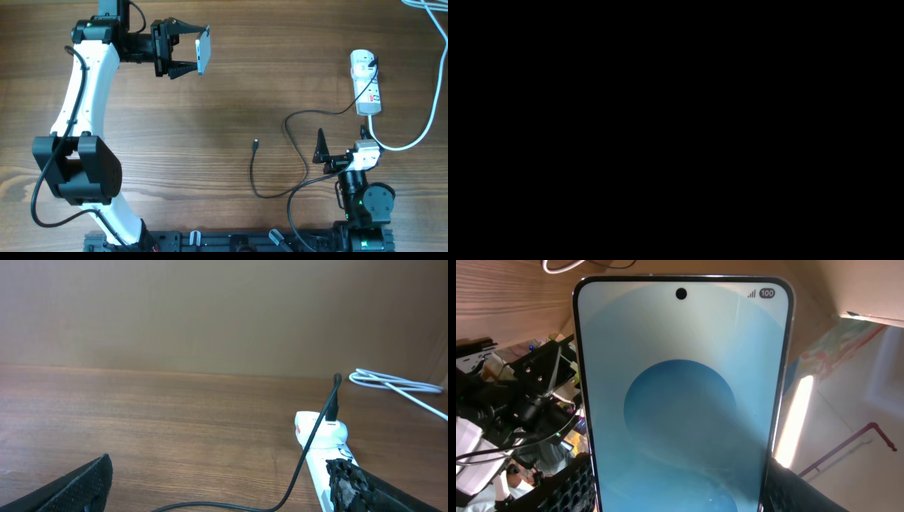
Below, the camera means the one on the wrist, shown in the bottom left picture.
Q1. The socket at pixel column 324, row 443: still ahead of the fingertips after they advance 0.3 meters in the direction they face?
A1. no

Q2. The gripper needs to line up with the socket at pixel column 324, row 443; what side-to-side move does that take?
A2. right: 5.8 inches

